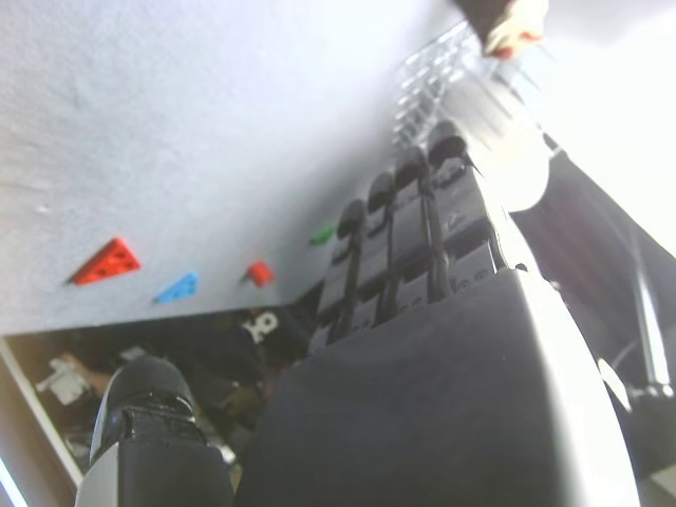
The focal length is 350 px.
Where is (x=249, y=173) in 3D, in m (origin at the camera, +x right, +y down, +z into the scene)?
(-0.103, -0.089, 0.322)

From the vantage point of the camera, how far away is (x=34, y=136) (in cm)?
16.7

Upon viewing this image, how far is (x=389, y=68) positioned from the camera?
1.098 feet

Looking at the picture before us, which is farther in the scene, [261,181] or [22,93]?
[261,181]

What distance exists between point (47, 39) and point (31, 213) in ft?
0.360

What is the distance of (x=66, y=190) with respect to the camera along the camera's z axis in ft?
0.672

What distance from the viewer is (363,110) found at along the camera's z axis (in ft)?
1.199

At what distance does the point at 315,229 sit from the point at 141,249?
31.2 centimetres

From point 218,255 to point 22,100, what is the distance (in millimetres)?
277

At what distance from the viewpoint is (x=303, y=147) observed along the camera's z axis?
1.137 ft

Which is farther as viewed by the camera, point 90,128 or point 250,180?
point 250,180

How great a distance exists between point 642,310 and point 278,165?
0.630 m

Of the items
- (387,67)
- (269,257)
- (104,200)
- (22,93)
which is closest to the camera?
(22,93)

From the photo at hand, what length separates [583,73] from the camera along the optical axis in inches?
17.06

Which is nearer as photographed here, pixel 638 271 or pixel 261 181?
pixel 261 181

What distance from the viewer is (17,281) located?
0.235 m

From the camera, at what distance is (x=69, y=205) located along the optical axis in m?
0.216

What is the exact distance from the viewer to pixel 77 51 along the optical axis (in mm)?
150

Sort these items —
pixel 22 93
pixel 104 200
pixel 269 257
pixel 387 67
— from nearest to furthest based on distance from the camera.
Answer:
pixel 22 93
pixel 104 200
pixel 387 67
pixel 269 257

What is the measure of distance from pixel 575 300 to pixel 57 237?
1.053 meters

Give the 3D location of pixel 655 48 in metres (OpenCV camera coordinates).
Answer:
(0.319, -0.242, 0.366)

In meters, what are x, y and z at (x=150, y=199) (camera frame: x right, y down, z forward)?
(-0.160, -0.054, 0.263)

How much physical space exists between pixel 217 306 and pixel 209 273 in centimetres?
15.2
